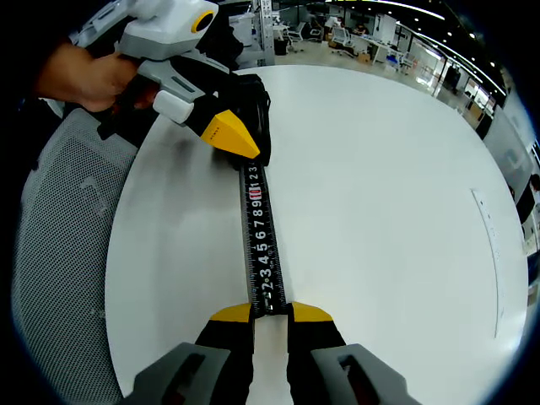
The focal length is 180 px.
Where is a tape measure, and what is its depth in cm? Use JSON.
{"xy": [267, 291], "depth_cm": 10.7}
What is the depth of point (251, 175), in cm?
15.4
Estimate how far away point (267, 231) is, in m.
0.127
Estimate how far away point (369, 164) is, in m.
0.174
